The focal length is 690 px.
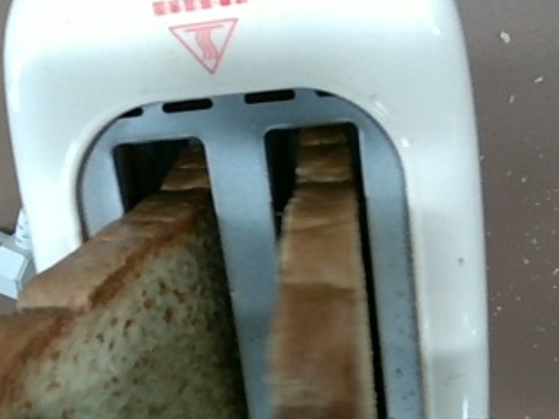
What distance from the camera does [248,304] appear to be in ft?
0.657

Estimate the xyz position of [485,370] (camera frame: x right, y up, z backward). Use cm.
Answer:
(6.1, -4.7, -20.1)

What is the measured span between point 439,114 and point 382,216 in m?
0.032

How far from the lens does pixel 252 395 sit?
209 millimetres

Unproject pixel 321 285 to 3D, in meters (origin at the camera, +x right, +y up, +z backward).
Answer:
(0.009, -0.016, -0.150)

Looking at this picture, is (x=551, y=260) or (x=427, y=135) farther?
(x=551, y=260)

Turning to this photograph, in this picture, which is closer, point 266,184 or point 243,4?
point 243,4

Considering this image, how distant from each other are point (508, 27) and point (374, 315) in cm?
18.4

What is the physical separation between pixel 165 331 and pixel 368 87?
8.1 cm

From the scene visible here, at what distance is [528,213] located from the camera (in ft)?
1.126

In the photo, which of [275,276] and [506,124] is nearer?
[275,276]

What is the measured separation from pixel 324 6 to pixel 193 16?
3.3 cm

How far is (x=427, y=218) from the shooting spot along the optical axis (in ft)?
0.593

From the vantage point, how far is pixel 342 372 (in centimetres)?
13.0

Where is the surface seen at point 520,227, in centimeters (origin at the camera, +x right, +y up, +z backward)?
(12.4, -0.9, -34.6)

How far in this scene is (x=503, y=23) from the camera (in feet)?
1.037

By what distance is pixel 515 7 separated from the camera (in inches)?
12.33

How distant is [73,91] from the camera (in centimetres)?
17.9

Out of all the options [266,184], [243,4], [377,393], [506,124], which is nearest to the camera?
[243,4]

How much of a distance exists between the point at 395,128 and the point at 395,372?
0.238 ft

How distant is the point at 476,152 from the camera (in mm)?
183

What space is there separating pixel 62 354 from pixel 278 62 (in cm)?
8.5

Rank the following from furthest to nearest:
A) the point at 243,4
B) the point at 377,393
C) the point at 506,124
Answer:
the point at 506,124 > the point at 377,393 > the point at 243,4
